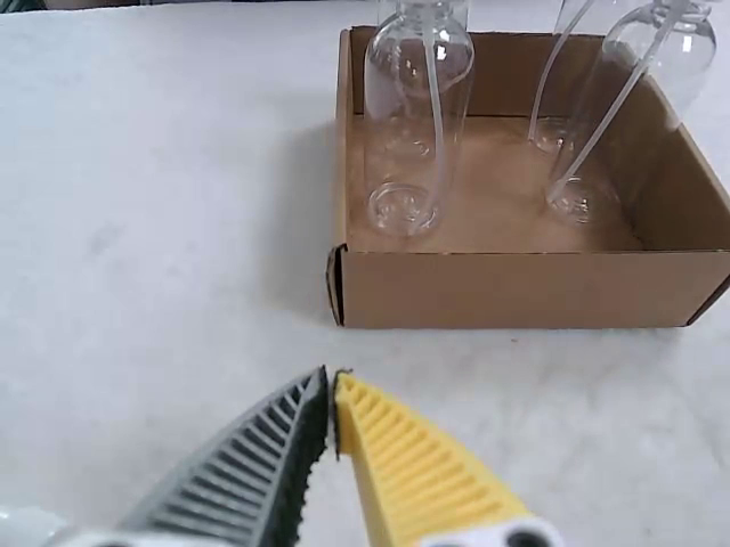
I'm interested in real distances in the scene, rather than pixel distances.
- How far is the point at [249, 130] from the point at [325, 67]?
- 8.7 centimetres.
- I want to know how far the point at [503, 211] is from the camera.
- 28.9 centimetres.
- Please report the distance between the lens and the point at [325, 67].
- 37.8 centimetres.
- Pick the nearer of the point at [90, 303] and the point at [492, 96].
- The point at [90, 303].
